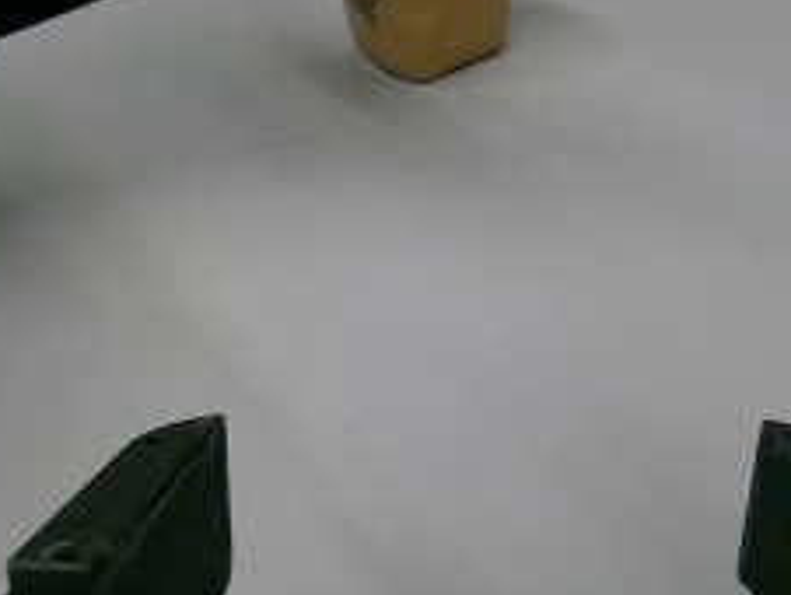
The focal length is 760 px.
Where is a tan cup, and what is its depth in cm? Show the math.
Position in the image: (425, 29)
Edge pixels: (355, 33), (505, 33)
Apparent size = 505 - 355 = 150 px
True size ≈ 7.1 cm
Distance from the camera = focal length * true size / apparent size = 760 * 7.1 / 150 = 36.0 cm
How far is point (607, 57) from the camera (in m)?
0.34
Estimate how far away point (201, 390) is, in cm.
24.6
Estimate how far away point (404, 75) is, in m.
0.36
